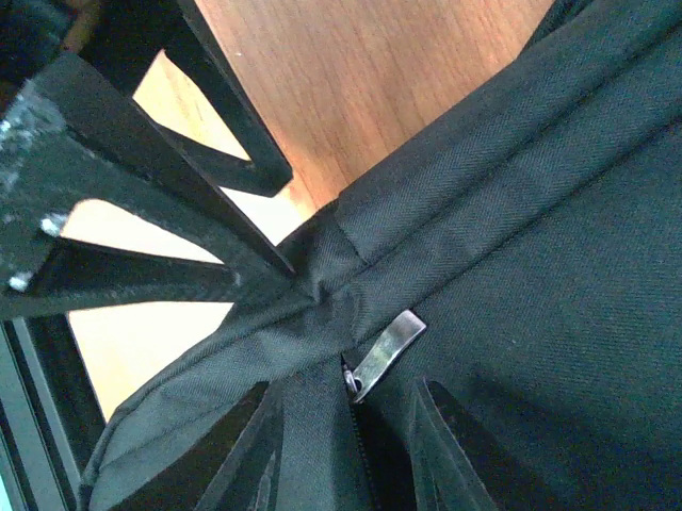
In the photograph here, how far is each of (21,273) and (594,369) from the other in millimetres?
146

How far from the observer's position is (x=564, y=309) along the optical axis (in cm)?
12.0

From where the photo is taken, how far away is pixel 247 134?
5.74 inches

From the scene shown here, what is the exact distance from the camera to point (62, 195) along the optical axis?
7.2 cm

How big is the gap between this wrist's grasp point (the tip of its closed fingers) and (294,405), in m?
0.04

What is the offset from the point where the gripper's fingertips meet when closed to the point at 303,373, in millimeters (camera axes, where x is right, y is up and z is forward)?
(-14, -5, 41)

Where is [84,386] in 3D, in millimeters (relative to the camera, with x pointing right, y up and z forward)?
(-150, -77, 240)

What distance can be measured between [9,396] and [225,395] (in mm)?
199

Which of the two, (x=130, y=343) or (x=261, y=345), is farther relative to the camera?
(x=130, y=343)

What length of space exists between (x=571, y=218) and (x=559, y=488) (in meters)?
0.08

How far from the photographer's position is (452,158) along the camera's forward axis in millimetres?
121

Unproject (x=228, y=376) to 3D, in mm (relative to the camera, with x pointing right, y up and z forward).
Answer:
(-37, -40, 136)

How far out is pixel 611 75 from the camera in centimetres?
11.7

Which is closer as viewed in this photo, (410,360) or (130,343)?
(410,360)

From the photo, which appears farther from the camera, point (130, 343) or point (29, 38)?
point (130, 343)

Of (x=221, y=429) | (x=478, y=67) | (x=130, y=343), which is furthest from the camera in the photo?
(x=130, y=343)

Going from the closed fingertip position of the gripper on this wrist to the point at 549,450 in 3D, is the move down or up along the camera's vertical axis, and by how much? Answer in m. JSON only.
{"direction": "down", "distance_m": 0.022}

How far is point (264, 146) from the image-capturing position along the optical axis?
149mm

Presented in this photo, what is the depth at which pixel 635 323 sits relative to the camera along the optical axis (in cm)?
11.4

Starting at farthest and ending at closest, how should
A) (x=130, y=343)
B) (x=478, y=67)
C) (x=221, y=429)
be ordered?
1. (x=130, y=343)
2. (x=478, y=67)
3. (x=221, y=429)

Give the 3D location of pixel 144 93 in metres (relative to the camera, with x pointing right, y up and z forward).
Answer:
(-0.104, 0.085, 0.218)

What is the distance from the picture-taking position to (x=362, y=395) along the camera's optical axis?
130 millimetres

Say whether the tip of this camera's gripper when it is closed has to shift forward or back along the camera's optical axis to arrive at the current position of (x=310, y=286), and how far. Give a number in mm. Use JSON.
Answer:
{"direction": "forward", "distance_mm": 37}

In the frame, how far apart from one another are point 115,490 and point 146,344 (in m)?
0.09

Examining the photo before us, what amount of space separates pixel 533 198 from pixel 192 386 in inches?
4.87

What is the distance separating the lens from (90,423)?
0.779ft

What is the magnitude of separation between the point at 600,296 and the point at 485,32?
11.8 cm
